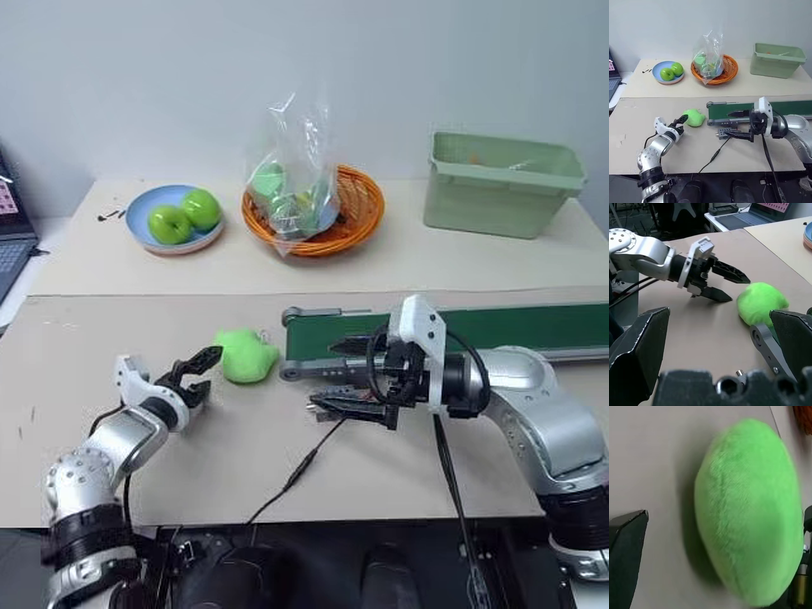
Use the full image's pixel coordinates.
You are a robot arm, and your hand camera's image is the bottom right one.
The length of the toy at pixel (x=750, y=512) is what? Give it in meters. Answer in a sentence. Lengthwise, the toy at pixel (x=750, y=512) comes in at around 0.091 m.
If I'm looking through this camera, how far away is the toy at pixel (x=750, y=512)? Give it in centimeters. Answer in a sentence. Seen from the camera, the toy at pixel (x=750, y=512) lies at a depth of 11.2 cm.
